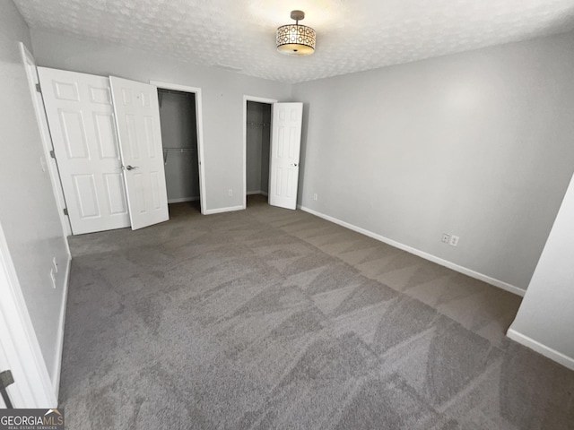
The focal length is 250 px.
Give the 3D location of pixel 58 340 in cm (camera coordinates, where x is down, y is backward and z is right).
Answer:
(84, -164, -153)

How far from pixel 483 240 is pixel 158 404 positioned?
10.8 feet

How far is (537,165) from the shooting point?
2.31 m

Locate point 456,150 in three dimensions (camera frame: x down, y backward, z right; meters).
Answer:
(-0.75, -2.82, 1.94)

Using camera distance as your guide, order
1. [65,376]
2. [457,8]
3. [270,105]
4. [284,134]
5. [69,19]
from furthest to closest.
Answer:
[270,105], [284,134], [69,19], [457,8], [65,376]

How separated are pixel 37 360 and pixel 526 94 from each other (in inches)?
161

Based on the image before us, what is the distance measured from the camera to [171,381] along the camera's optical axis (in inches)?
57.6

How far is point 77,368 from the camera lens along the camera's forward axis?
152 cm

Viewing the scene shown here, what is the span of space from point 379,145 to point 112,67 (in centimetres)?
372

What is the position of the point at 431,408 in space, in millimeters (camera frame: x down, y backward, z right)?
(1100, -1390, 820)

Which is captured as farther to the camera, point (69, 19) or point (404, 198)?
point (404, 198)

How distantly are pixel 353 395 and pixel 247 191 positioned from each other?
16.7 ft

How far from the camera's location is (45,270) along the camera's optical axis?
1694 mm

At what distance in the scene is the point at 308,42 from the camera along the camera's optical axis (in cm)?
218

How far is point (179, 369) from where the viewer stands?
1.54 meters

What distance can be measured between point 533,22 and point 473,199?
1.58 metres

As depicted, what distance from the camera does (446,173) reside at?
2.93m

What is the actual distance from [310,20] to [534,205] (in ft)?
8.92

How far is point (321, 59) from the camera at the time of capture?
3.17 m

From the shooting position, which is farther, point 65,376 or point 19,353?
point 65,376

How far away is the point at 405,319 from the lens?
2094 millimetres

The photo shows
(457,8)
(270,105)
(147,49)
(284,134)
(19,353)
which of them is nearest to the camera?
(19,353)

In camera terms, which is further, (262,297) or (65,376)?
(262,297)
